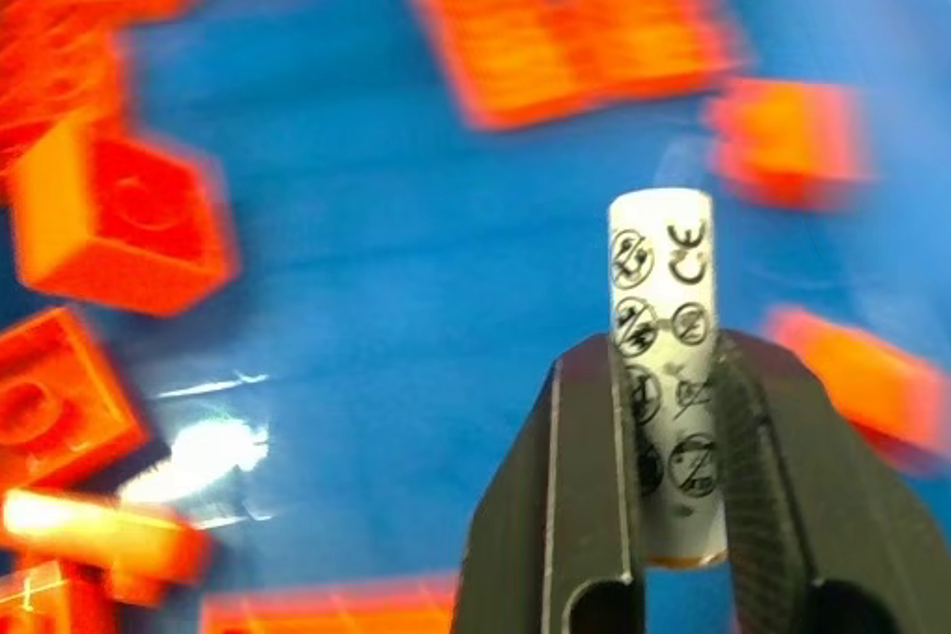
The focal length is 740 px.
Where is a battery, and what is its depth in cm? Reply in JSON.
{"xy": [662, 334], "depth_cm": 9.2}
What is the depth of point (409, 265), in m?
0.178
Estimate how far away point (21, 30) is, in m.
0.196
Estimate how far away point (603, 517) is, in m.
0.063
